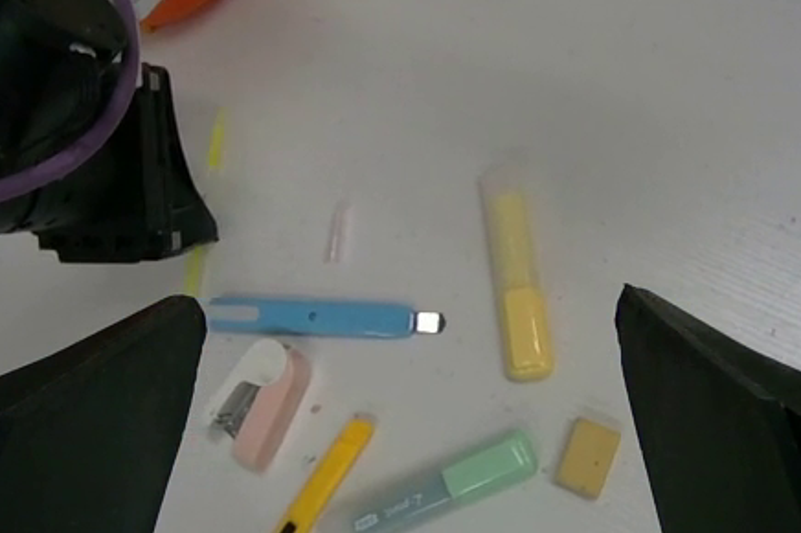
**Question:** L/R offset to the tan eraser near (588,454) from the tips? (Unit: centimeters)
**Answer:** Right: 8.1 centimeters.

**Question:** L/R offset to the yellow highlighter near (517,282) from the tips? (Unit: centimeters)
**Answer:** Right: 5.1 centimeters.

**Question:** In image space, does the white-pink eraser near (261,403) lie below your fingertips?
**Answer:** Yes.

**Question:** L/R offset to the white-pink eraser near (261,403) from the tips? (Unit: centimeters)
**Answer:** Left: 8.7 centimeters.

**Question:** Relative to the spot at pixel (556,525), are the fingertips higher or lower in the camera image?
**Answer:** Higher.

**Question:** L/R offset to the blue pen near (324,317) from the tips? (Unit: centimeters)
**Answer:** Left: 5.6 centimeters.

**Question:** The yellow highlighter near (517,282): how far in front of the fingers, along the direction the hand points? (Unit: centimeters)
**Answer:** About 14.2 centimeters.

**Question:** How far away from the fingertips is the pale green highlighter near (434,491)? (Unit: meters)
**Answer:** About 0.250 meters.

